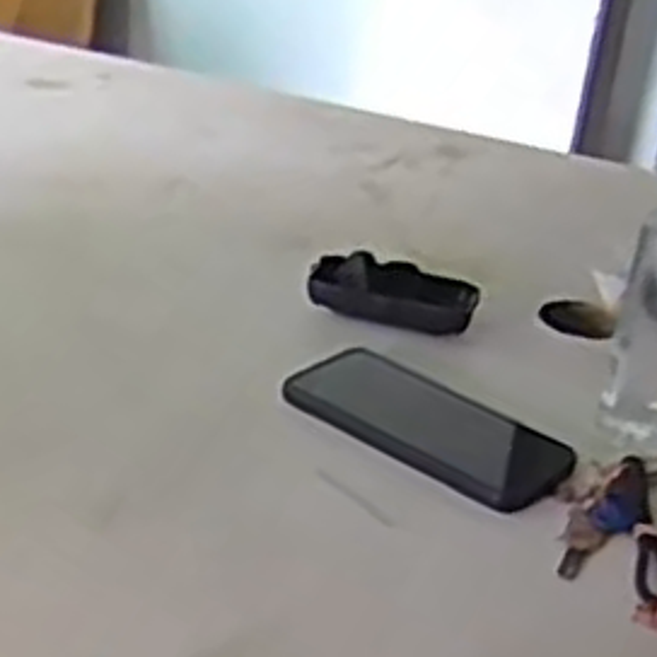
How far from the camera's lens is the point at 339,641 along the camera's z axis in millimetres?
664

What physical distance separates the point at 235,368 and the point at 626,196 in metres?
0.513

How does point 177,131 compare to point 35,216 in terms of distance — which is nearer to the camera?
point 35,216

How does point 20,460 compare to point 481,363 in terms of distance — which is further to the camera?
point 481,363

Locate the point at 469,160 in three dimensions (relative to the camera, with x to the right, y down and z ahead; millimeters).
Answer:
(129, -153, 1336)

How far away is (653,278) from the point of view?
1.095 metres

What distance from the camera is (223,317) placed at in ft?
3.211

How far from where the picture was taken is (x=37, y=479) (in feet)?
2.438

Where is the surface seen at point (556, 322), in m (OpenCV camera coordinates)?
(0.166, -0.004, 1.056)

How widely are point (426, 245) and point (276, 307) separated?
0.181 metres

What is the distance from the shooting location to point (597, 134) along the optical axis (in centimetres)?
281.0

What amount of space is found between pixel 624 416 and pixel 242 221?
1.268ft

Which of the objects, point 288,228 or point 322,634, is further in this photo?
point 288,228

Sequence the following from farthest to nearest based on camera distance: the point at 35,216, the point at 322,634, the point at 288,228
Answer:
the point at 288,228, the point at 35,216, the point at 322,634

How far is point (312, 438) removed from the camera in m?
0.847

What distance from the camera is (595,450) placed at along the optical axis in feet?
2.833

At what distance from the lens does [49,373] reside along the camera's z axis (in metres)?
0.860

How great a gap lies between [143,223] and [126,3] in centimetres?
135.1

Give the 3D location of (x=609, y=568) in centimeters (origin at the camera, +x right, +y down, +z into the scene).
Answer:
(14.7, 12.6, 75.3)

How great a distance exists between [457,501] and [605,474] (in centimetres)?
9.3

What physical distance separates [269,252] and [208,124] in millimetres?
214

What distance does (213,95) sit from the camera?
4.503 ft

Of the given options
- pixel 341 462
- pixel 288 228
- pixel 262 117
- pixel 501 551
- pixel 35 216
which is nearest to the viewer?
pixel 501 551
